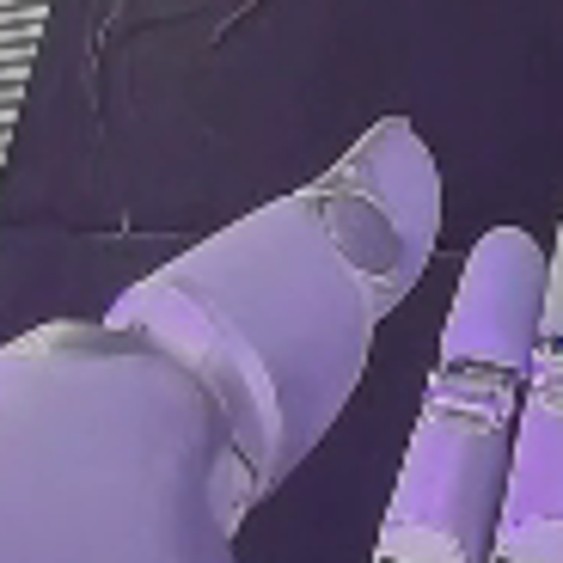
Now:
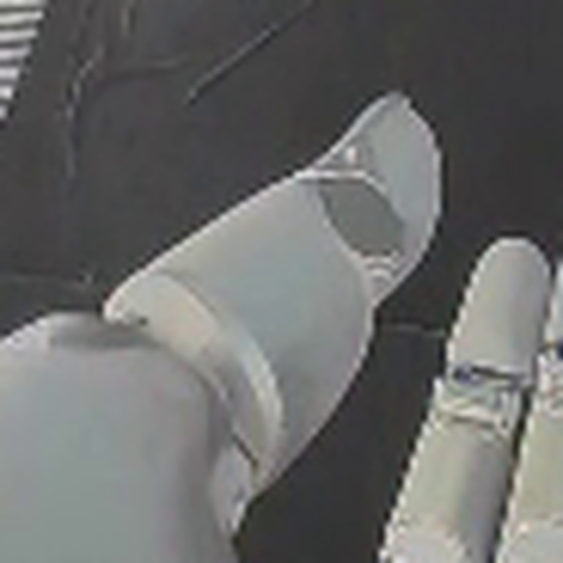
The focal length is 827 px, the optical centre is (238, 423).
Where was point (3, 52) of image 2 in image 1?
[23, 11]
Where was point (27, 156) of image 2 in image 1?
[54, 113]
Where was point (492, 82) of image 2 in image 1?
[519, 3]
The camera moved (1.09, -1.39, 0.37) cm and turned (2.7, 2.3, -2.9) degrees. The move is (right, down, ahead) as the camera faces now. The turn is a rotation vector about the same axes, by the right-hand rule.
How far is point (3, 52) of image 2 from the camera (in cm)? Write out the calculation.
Same point in image 1: (23, 11)
Lens distortion: too large to triangulate
Estimated depth ≈ 139.4 cm
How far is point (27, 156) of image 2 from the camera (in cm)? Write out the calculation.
Same point in image 1: (54, 113)
Lens distortion: too large to triangulate
Estimated depth ≈ 126.4 cm
